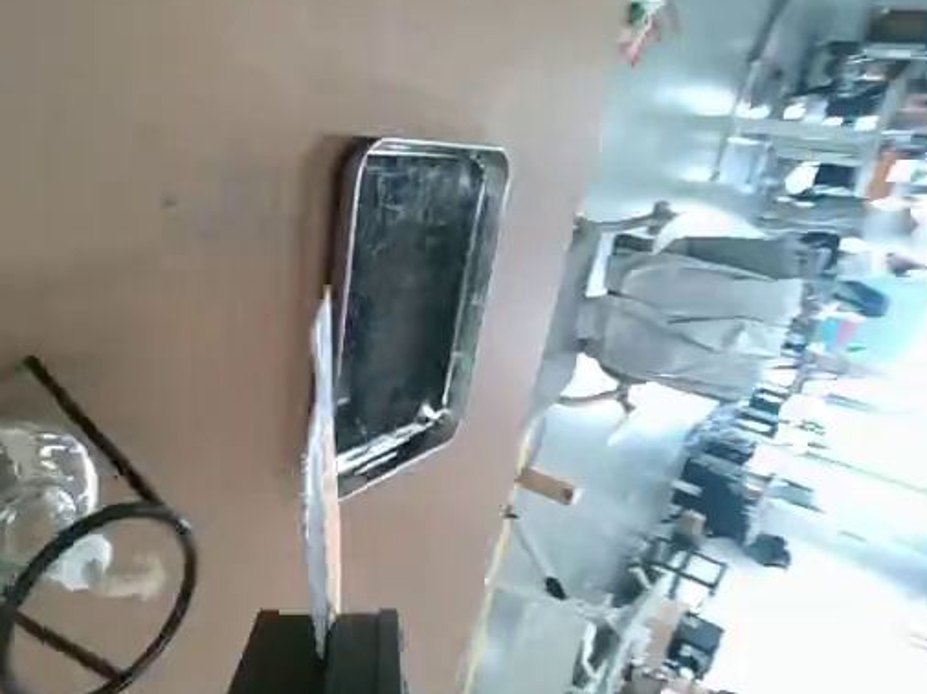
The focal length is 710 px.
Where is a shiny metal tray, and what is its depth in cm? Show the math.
Position in the image: (423, 206)
Opposite edges: (395, 470), (429, 142)
Span in pixels = √((429 − 395)² + (470 − 142)²) = 330 px
Actual span ≈ 26.2 cm
Depth = focal length × actual span / span in pixels = 710 × 26.2 / 330 = 56.4 cm
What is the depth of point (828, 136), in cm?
446.2
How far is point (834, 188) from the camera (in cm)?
518.1
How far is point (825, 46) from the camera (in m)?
5.353
